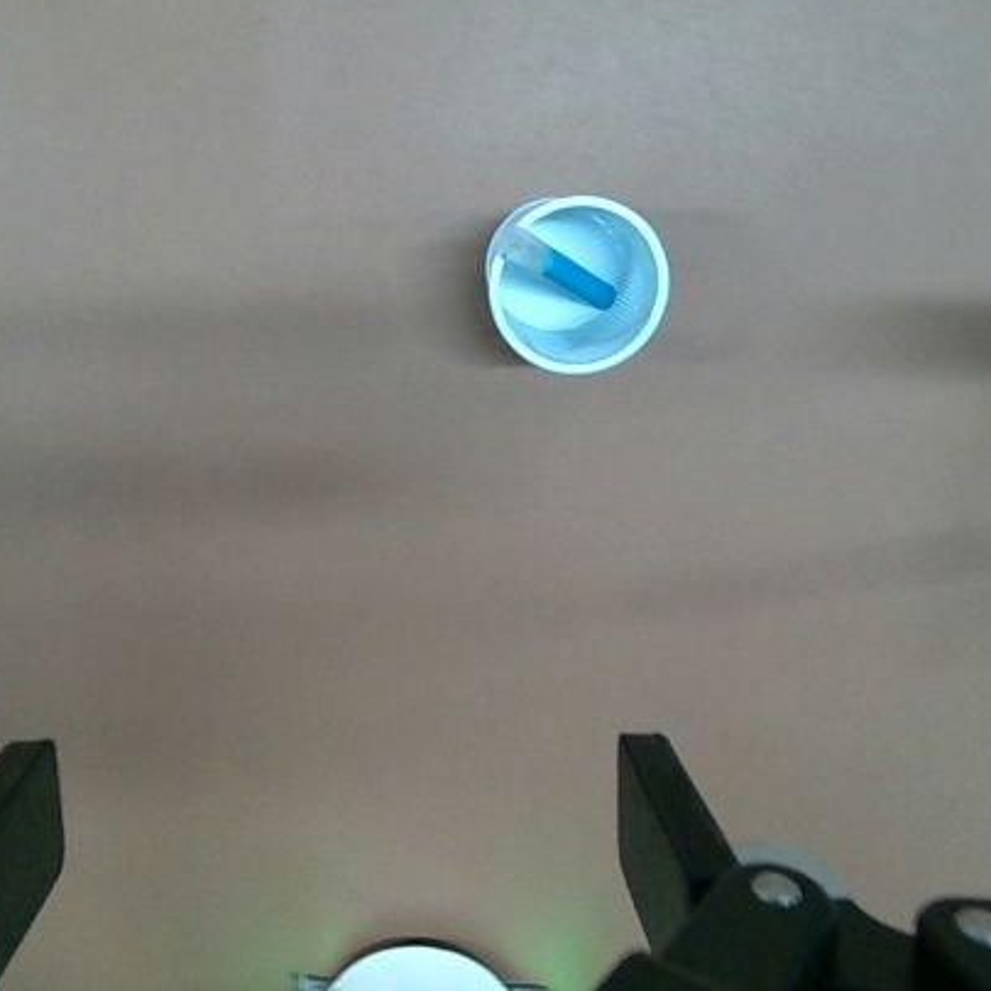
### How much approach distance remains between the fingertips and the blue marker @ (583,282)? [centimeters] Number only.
40.7

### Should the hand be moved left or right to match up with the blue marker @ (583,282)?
right

